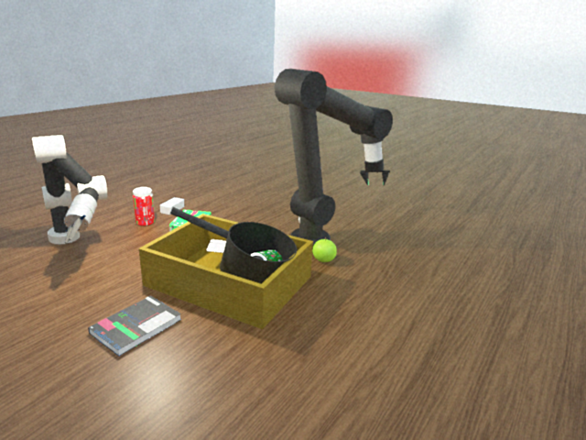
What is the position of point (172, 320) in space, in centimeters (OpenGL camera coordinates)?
(-30.4, -25.3, -109.3)

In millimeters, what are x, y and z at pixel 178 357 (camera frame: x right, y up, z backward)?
(-261, -313, -986)

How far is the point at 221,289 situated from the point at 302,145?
0.514 m

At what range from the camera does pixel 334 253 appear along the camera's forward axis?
1.415m

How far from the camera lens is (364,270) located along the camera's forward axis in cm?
140.3

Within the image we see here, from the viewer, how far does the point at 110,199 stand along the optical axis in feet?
6.111

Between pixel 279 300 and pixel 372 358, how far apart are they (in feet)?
0.912

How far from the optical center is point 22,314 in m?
1.094

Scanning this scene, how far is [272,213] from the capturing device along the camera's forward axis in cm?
180.5

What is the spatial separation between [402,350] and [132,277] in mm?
786

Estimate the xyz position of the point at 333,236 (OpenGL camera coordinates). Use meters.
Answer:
(0.148, -0.059, -1.630)

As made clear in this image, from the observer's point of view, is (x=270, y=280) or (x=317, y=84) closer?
(x=270, y=280)

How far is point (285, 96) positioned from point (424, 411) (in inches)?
34.75

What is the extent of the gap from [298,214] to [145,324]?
0.645m

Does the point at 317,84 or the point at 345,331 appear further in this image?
the point at 317,84

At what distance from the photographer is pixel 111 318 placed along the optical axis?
1.074 m

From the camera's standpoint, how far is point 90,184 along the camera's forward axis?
1.359 metres

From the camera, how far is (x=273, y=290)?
43.69 inches

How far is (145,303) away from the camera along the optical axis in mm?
1140

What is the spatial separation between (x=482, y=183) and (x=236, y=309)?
1661 mm
